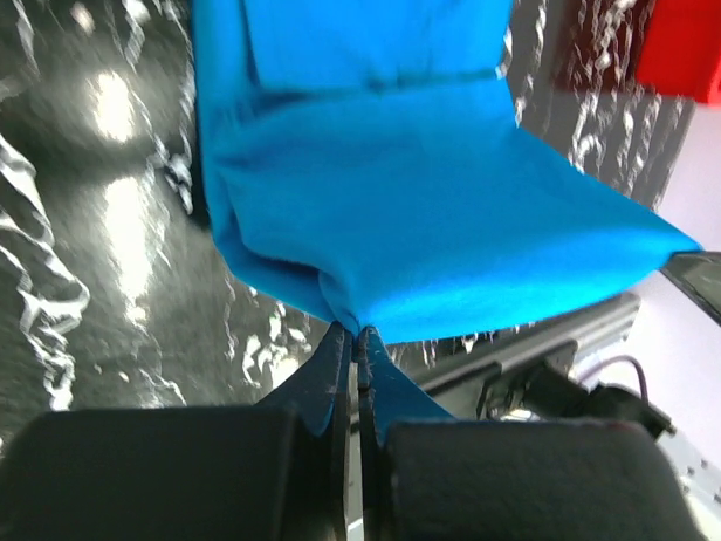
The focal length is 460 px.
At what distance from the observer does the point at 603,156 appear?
0.49 metres

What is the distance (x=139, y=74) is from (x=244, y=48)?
0.05m

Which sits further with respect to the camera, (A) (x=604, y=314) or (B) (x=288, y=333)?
(A) (x=604, y=314)

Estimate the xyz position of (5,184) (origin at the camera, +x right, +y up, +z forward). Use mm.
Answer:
(-147, 36, 188)

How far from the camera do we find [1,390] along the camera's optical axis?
0.22m

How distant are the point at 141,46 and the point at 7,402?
180mm

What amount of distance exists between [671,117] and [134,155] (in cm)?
61.3

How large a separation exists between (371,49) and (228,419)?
10.55 inches

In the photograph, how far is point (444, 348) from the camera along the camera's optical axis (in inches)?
17.34

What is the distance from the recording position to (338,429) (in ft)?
0.22

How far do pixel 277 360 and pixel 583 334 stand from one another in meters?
0.51

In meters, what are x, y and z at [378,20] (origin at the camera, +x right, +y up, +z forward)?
(0.010, 0.143, 0.260)

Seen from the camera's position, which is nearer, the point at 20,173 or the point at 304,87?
the point at 20,173

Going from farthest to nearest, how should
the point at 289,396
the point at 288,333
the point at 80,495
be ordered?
the point at 288,333 → the point at 289,396 → the point at 80,495

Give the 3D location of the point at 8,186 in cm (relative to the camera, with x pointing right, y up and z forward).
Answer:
(-14.7, 3.5, 18.9)

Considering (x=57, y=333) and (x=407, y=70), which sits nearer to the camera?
(x=57, y=333)

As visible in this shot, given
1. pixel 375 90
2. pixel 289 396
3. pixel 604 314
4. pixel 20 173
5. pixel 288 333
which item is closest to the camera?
pixel 289 396

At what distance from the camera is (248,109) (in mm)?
233

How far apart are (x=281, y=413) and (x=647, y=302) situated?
0.87 metres

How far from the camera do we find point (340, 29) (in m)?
0.25

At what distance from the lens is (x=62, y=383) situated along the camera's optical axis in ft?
0.76

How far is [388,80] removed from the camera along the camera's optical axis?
0.910 feet

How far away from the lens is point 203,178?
9.32 inches
